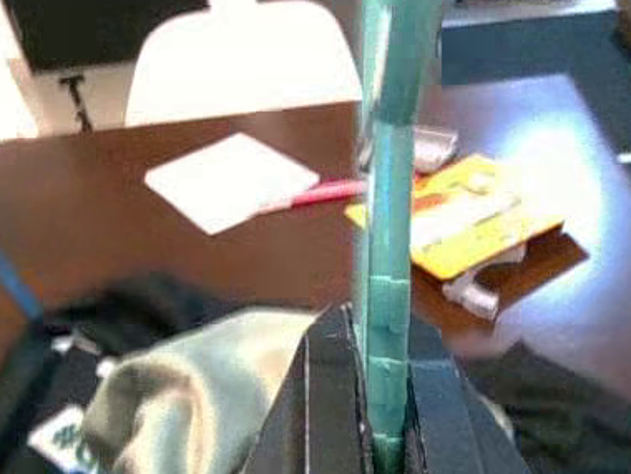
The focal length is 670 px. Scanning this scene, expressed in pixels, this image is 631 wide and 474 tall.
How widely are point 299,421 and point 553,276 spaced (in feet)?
1.154

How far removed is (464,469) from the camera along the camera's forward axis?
0.236 ft

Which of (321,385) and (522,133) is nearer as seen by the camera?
(321,385)

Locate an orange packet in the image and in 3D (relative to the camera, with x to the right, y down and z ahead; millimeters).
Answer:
[459, 220], at (94, -11, 442)

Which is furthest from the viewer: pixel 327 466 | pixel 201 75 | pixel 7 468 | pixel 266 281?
pixel 201 75

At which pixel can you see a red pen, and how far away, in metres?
[317,192], 0.527 metres

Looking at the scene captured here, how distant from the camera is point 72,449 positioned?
1.019 feet

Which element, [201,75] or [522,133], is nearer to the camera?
[522,133]

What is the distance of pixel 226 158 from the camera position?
1.988 feet

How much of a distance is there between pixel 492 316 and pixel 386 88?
0.327m

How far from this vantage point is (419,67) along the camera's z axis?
6.9 centimetres

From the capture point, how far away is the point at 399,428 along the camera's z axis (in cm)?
8.0

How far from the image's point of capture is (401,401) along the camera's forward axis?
0.263 feet

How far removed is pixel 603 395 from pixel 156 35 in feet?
2.253

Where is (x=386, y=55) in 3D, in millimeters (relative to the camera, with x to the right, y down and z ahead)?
(7, -18, 68)

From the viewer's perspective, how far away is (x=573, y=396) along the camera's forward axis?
1.026 feet

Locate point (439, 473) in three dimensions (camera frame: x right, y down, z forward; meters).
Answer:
(0.013, 0.025, 0.071)

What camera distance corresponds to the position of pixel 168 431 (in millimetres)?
215

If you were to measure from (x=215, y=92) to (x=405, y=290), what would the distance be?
773 mm
